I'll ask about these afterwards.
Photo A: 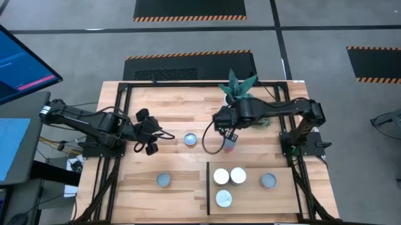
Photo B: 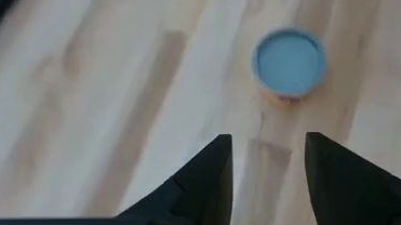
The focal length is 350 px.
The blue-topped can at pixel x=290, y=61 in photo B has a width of 6 centimeters.
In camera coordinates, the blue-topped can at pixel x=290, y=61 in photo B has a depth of 31 centimeters.
